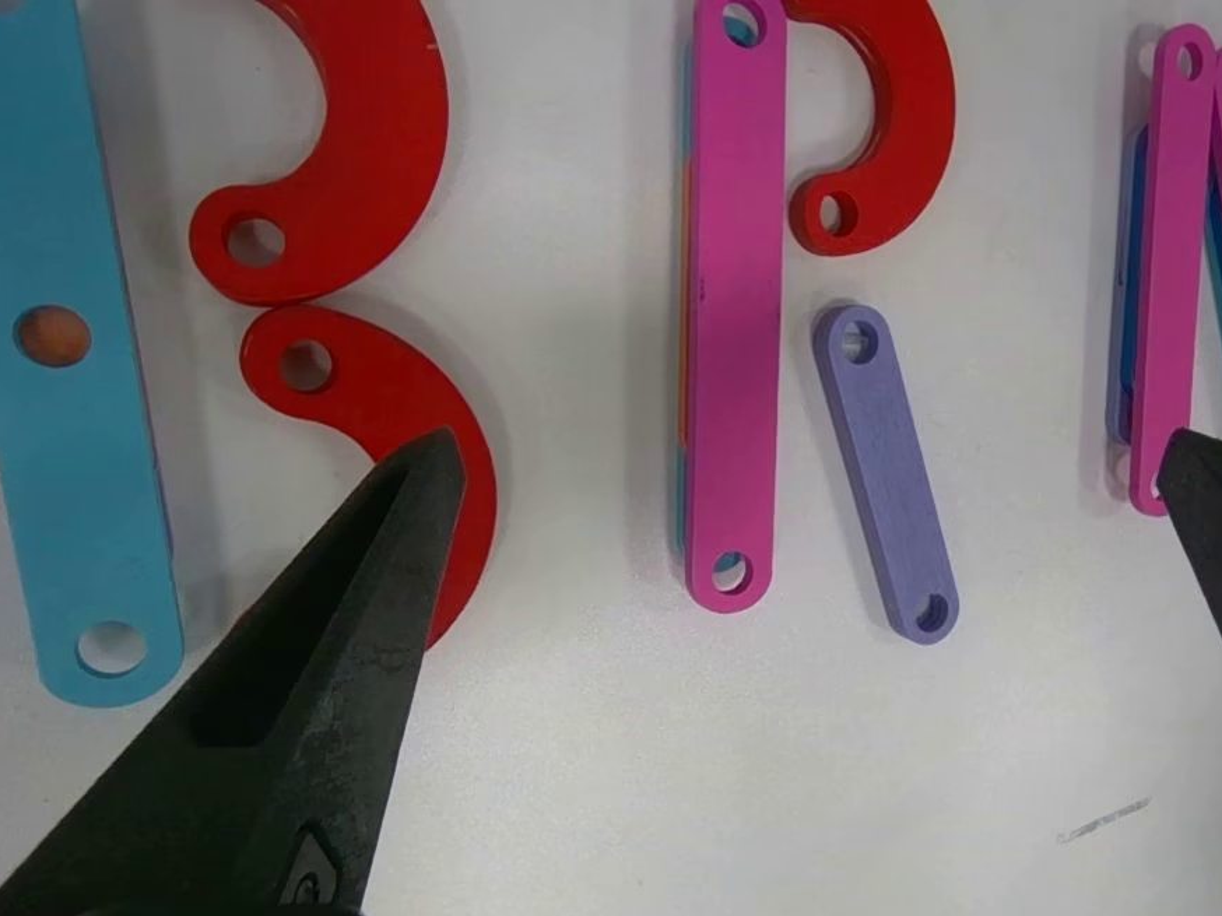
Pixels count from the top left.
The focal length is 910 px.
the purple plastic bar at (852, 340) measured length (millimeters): 87
